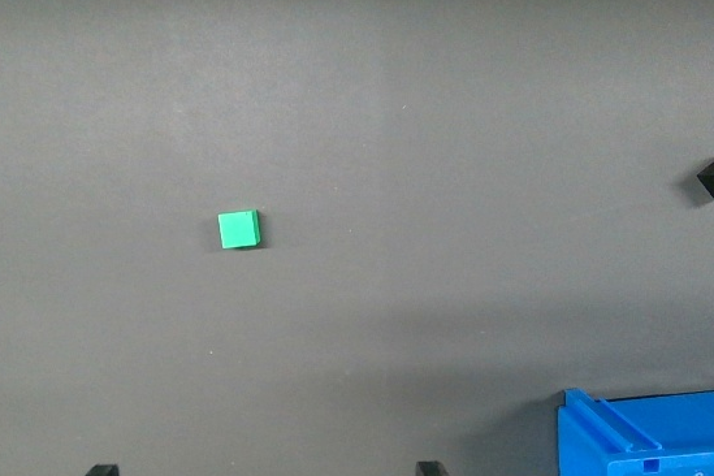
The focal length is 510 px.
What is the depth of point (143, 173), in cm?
54.7
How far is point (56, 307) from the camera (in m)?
0.587
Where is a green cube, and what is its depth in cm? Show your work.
Position in the image: (238, 225)
Opposite edges: (220, 231), (258, 227)
Apparent size = √((258 − 220)² + (231 − 227)²) = 38 px
True size ≈ 4.0 cm
Distance = focal length × true size ÷ apparent size = 510 × 4.0 ÷ 38 = 53.7 cm
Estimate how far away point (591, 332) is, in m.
0.552
